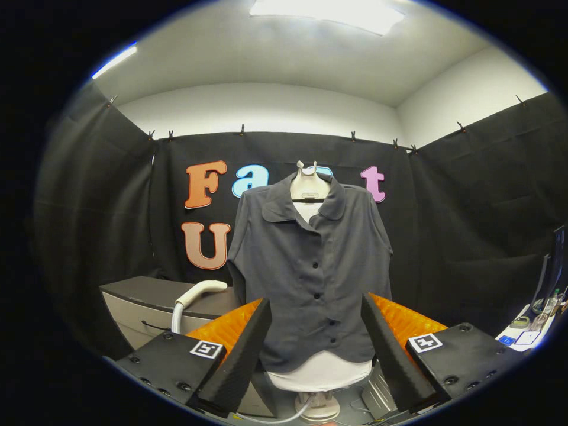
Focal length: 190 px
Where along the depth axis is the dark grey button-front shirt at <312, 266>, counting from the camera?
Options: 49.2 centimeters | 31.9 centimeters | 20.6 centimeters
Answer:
49.2 centimeters
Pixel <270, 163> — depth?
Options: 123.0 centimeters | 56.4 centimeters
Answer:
123.0 centimeters
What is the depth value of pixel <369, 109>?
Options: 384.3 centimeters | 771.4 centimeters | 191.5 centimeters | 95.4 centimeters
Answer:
191.5 centimeters
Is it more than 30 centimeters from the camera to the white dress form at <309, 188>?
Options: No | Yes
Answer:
Yes
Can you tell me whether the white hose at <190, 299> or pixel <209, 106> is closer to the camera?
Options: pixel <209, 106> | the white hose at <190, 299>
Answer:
the white hose at <190, 299>
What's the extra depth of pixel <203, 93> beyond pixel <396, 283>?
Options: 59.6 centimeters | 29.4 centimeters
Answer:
59.6 centimeters
